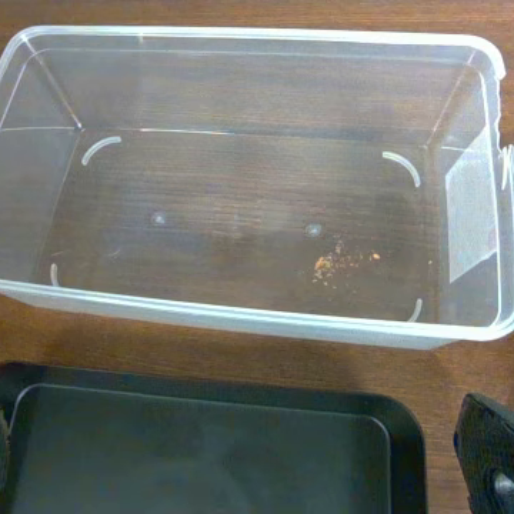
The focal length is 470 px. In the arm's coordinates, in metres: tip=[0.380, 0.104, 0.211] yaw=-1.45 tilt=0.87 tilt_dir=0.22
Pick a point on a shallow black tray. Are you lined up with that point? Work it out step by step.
Shallow black tray: at (134, 443)
Where the gripper would land if lowered straight down: (273, 445)
Error right in the image ≈ -0.091 m
Error up in the image ≈ 0.000 m
Image right, in the arm's axes = (cos(yaw), sin(yaw)) = (cos(-1.45), sin(-1.45)) = (0.121, -0.993)
Image up, in the arm's axes = (-sin(yaw), cos(yaw)) = (0.993, 0.121)
Move = error right · image right + error up · image up = -0.091 · (0.121, -0.993) + 0.000 · (0.993, 0.121) = (-0.011, 0.090) m
New position = tip + move = (0.380, 0.104) + (-0.011, 0.090) = (0.369, 0.194) m
Distance to move = √((-0.011)² + 0.090²) = 0.091 m
Lined up (within 0.02 m)? 0.091 ≥ 0.02, so no
